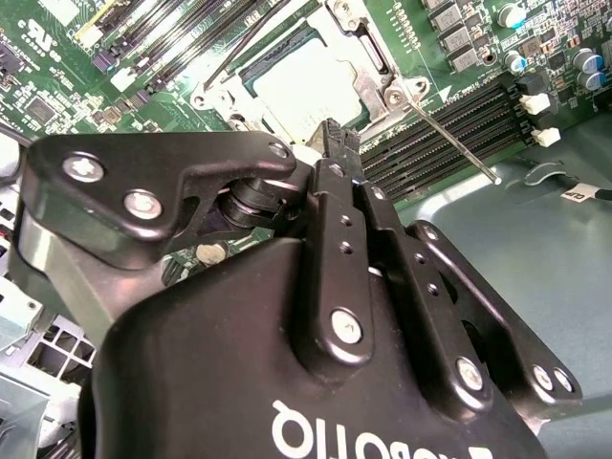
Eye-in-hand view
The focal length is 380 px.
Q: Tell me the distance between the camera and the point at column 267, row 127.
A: 7.5 inches.
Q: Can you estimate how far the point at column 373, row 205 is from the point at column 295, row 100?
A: 3.2 inches.
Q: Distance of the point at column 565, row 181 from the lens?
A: 7.1 inches.
